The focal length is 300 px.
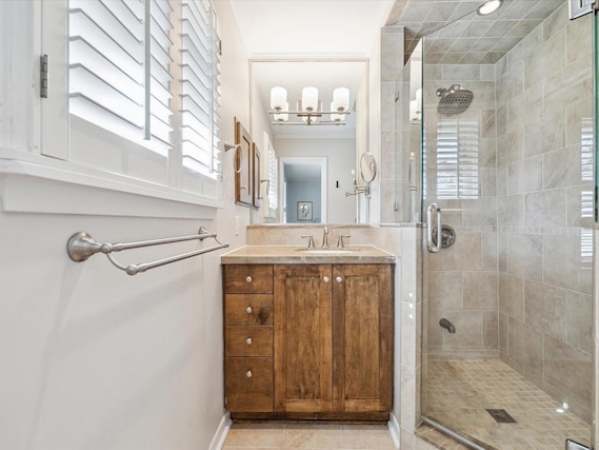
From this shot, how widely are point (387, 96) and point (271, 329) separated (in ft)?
5.47

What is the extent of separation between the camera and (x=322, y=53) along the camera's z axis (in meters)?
2.31

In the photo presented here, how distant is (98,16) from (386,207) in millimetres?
1729

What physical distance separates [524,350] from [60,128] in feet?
7.88

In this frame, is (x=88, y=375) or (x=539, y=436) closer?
(x=88, y=375)

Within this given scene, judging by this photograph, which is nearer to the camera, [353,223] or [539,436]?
[539,436]

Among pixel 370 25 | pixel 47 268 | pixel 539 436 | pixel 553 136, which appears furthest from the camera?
pixel 370 25

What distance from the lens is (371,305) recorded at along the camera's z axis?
1.62m

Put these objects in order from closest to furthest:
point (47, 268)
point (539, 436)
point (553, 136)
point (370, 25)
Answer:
point (47, 268) < point (539, 436) < point (553, 136) < point (370, 25)

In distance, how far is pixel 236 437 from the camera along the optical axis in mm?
1611

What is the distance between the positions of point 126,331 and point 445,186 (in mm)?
1817

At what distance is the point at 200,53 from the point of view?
3.97 ft

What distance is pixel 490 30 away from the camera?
182 centimetres

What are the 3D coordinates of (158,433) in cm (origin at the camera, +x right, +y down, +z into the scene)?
(-46, 68, 97)

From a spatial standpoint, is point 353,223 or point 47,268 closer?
point 47,268

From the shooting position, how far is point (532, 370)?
169 cm

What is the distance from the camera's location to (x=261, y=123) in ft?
7.65

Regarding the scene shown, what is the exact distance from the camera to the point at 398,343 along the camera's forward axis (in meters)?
1.57

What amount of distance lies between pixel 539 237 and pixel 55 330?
2237 millimetres

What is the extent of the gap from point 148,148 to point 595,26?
1759mm

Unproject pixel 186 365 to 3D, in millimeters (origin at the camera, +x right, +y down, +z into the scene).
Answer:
(-449, 561, 1194)

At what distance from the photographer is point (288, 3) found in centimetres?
184

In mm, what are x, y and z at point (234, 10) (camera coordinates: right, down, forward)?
(-411, -1363, 1887)
